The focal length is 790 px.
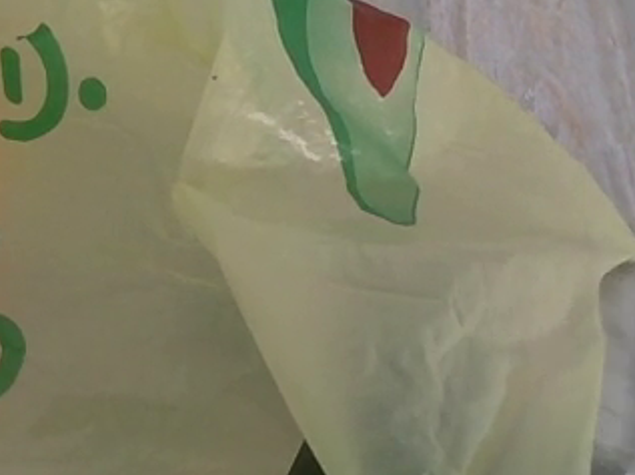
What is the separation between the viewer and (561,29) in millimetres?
587

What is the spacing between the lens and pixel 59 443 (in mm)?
240

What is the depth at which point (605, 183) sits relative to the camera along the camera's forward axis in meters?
0.57

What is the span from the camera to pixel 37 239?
0.765 ft

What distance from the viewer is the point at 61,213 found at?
233 mm

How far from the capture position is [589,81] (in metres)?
0.60

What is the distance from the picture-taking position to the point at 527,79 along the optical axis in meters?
0.53

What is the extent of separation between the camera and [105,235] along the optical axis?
0.24 metres

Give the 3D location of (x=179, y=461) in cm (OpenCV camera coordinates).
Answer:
(-4.2, 6.9, 24.8)

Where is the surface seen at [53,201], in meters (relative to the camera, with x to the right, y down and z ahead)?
(-0.077, -0.011, 0.232)

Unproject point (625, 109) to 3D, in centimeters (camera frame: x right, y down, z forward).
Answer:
(25.6, -10.6, 63.7)

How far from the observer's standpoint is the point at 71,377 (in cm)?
24.3
